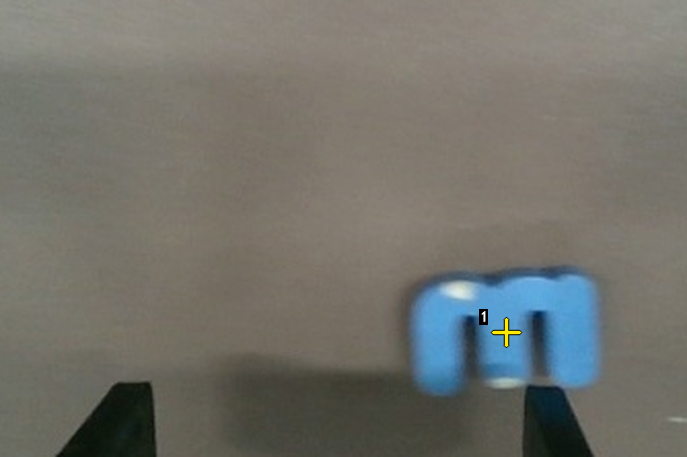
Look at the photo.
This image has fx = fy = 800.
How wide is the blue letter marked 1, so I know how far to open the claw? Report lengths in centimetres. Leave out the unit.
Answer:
2
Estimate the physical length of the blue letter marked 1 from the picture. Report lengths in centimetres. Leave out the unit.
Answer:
4
